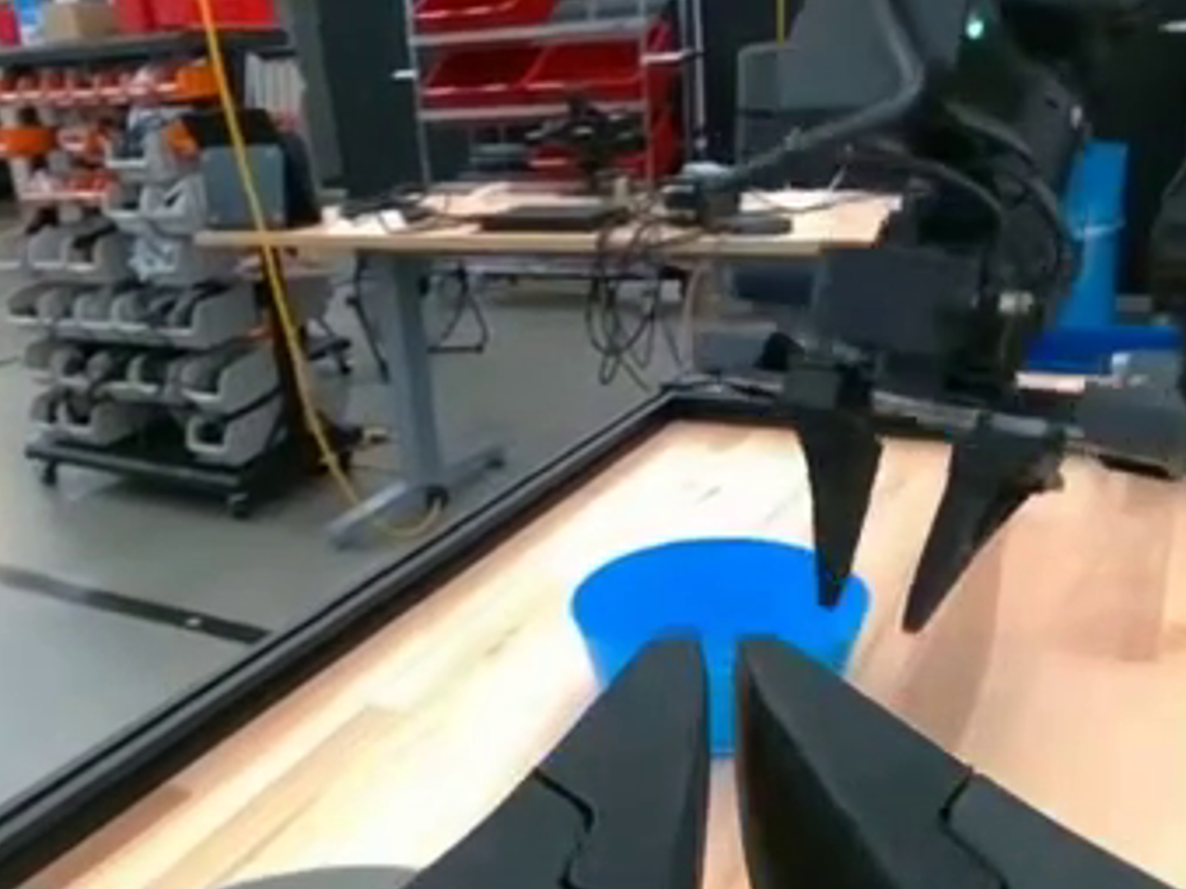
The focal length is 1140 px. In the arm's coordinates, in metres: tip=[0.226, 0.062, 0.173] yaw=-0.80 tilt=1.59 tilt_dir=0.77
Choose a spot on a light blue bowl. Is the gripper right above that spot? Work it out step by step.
Light blue bowl: at (722, 589)
Where the gripper would land: below the image
Offset right in the image ≈ 0.028 m
Offset up in the image ≈ 0.367 m
Image right, in the arm's axes = (cos(yaw), sin(yaw)) = (cos(-0.80), sin(-0.80)) = (0.697, -0.717)
Image up, in the arm's axes = (-sin(yaw), cos(yaw)) = (0.717, 0.697)
Move = offset right * image right + offset up * image up = 0.028 * (0.697, -0.717) + 0.367 * (0.717, 0.697) = (0.283, 0.236) m
Goal = tip + move = (0.226, 0.062) + (0.283, 0.236) = (0.509, 0.298) m
Distance to move = sqrt(0.283^2 + 0.236^2) = 0.368 m
Lined up (within 0.02 m)? 0.368 >= 0.02, so no
